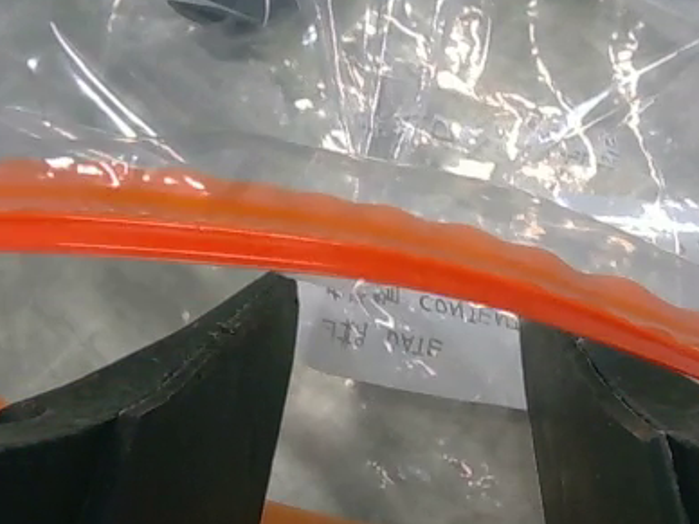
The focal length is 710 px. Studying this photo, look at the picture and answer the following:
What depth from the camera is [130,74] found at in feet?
0.679

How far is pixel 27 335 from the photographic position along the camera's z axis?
0.675 feet

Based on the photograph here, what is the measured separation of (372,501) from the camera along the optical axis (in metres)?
0.168

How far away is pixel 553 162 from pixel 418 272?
79 millimetres

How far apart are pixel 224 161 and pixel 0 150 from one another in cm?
7.4

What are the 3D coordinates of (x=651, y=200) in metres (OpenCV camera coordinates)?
(0.069, -0.014, 0.156)

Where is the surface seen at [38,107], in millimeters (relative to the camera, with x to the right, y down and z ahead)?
(-91, -46, 215)

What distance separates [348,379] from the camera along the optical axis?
174mm

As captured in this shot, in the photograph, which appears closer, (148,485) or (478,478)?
(148,485)

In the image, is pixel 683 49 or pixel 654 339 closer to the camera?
pixel 654 339

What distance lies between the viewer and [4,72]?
22.2 centimetres

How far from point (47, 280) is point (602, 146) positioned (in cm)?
15.3

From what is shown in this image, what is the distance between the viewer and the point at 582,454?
0.278ft

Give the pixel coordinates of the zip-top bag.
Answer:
[453,45]

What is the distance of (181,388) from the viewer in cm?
8.9

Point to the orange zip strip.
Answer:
(290, 216)

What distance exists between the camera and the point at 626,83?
0.161 metres

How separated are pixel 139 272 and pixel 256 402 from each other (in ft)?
0.292
